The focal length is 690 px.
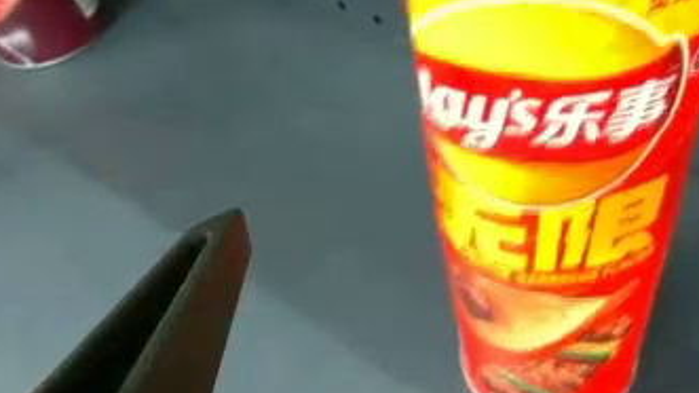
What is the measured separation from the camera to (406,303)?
0.268 metres

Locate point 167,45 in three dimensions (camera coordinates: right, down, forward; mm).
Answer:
(-94, -79, 397)

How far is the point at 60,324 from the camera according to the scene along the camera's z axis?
29.1cm

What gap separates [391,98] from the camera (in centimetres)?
34.3

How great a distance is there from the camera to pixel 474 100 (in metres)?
0.121

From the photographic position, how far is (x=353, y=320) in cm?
26.8

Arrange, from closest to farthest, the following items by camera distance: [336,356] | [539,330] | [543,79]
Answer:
[543,79], [539,330], [336,356]

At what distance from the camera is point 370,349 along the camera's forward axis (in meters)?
0.258

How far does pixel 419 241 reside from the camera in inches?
11.24

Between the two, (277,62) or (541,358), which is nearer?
(541,358)

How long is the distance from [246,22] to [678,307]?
0.891 feet

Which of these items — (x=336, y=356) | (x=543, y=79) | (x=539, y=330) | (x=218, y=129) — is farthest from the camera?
(x=218, y=129)

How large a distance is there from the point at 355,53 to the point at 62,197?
15.4 cm

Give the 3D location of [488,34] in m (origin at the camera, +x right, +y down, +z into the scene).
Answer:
(0.022, -0.025, 0.108)

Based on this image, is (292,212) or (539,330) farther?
(292,212)

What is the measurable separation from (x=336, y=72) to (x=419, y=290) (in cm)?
13.7

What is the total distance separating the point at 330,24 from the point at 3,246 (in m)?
0.189

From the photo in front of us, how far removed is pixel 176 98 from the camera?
0.368m

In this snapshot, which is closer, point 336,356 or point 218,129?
point 336,356

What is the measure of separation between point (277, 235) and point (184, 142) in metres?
0.078

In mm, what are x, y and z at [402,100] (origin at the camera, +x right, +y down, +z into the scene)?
(27, -46, 341)

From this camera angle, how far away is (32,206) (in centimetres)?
33.7

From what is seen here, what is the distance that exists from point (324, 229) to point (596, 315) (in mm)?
152
